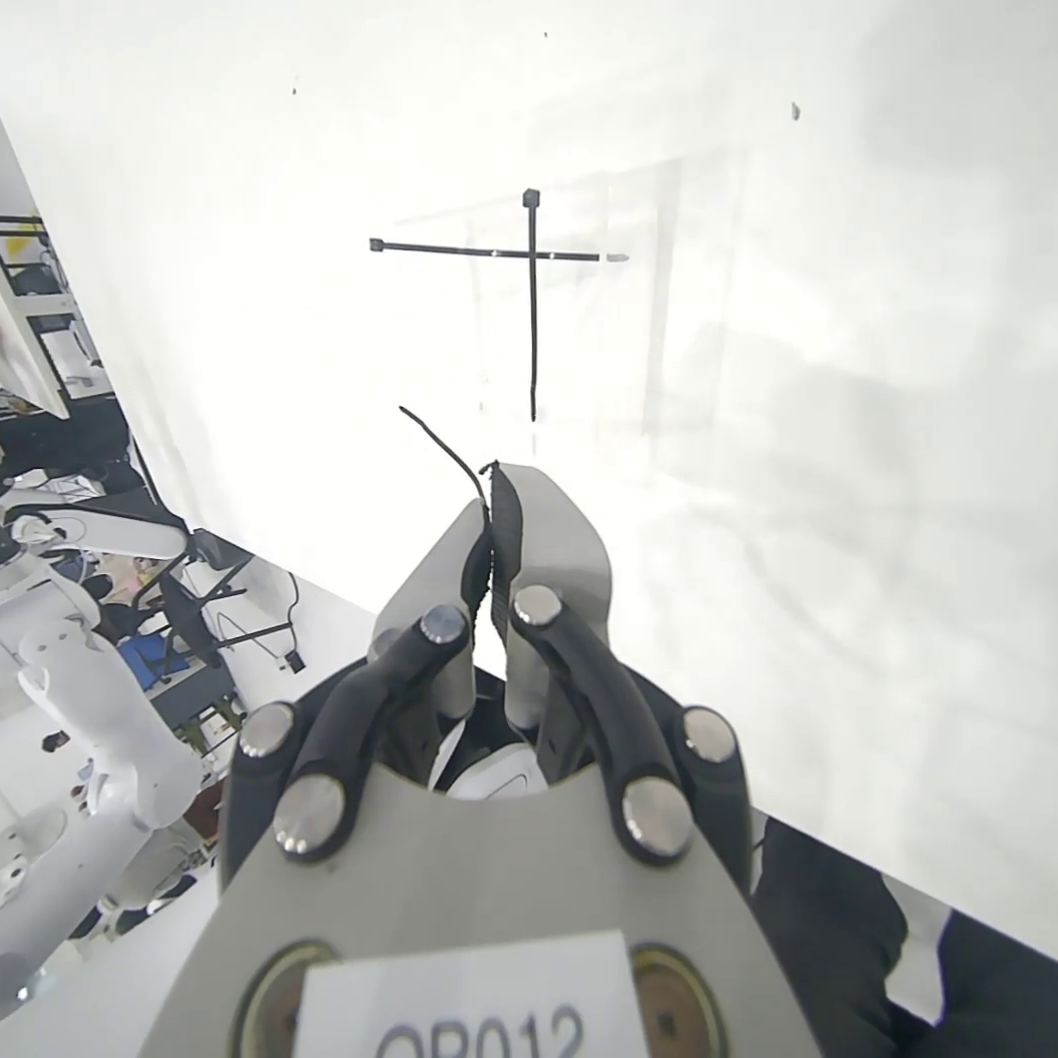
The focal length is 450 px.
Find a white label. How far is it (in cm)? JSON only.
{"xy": [560, 997], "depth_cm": 4.5}
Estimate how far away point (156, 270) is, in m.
0.406
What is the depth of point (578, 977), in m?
0.046
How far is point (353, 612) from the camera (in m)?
2.116
